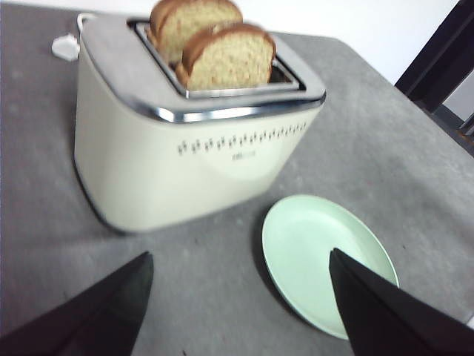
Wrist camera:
### Does the hand's line of travel pass the toaster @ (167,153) at a distance of 2.9 cm or less? True or false?
False.

### What's the planar correction from the current tool axis to the bread @ (229,55) in centimetres? Use signs: + is left and up.
(+1.3, +6.8)

### If the gripper were to line up with the plate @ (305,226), would it shift left or right?
right

### How far ahead along the tool axis is the toaster from the TCP in centimetres?
17.3

### Teleop check — nudging the hand 9.3 cm forward, would it still be short of the bread @ (229,55)? True or false?
True.

### what's the forward distance to the plate from the fingertips along the approach axis
I need it in centimetres.
33.4

